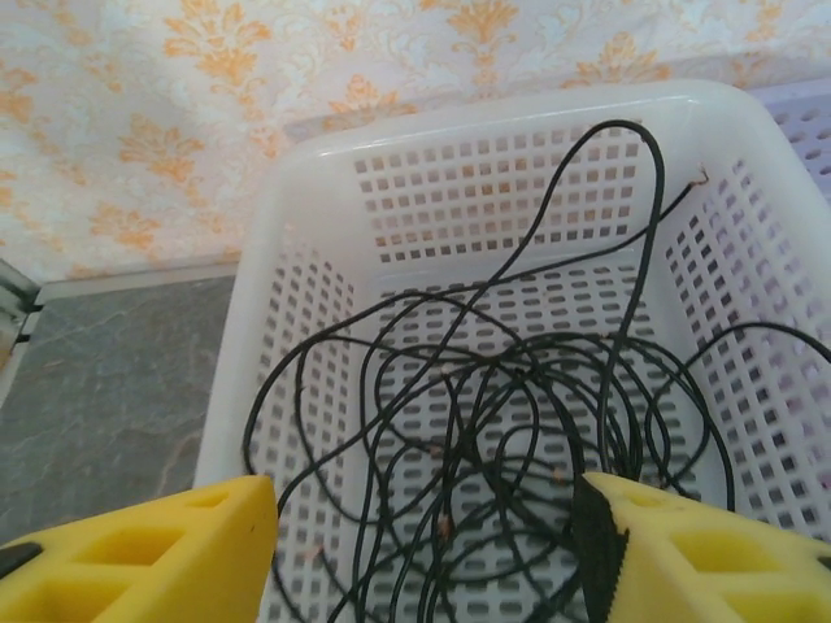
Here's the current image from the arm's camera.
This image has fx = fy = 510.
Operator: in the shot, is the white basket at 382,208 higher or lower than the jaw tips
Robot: The white basket at 382,208 is higher in the shot.
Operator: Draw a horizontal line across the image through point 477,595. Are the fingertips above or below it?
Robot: The fingertips appear above point 477,595 in the image.
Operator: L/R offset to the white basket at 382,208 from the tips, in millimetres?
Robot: 22 mm to the left.
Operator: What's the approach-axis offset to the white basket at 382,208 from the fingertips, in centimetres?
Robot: 25 cm from the fingertips.
